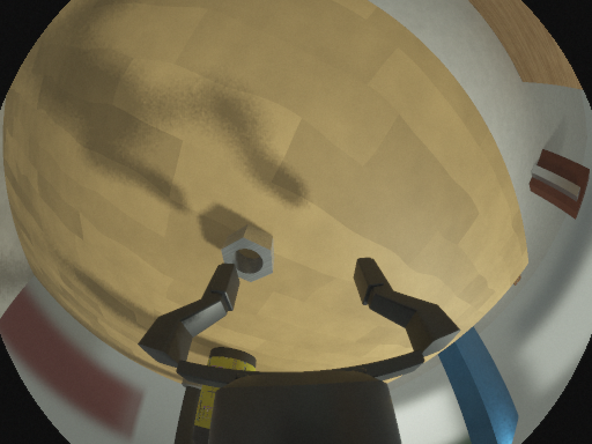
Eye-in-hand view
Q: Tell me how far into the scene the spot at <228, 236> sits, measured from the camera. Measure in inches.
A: 5.1 in
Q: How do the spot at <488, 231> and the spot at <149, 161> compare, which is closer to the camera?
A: The spot at <149, 161>
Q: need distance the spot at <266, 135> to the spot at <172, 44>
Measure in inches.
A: 3.7 in
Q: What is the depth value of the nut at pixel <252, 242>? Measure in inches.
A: 4.5 in
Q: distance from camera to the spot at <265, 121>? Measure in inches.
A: 3.9 in
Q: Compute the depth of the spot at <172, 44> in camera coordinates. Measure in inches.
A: 2.7 in
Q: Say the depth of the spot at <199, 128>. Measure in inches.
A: 3.9 in
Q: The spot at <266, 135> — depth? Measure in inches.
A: 4.1 in
